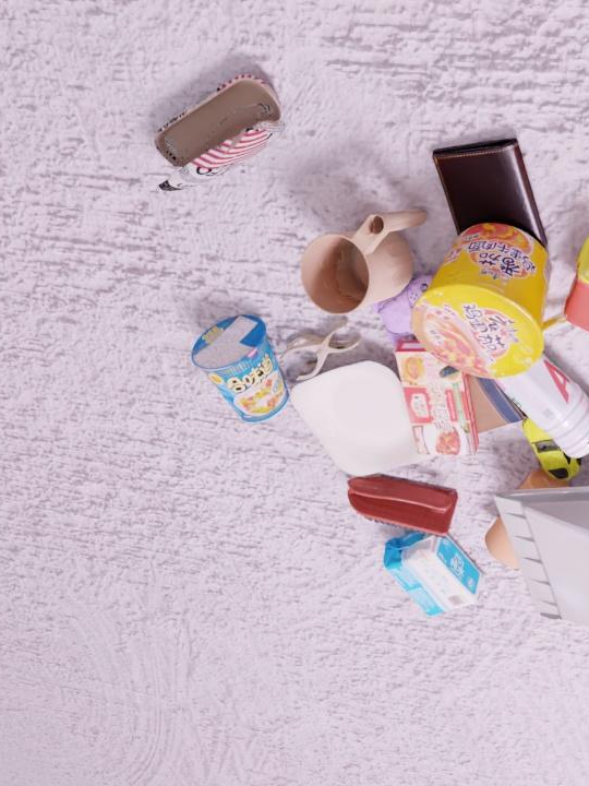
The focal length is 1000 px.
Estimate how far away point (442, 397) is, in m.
1.159
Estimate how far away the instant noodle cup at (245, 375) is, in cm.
123.5
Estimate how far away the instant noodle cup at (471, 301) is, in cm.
103.6
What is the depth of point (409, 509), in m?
1.285
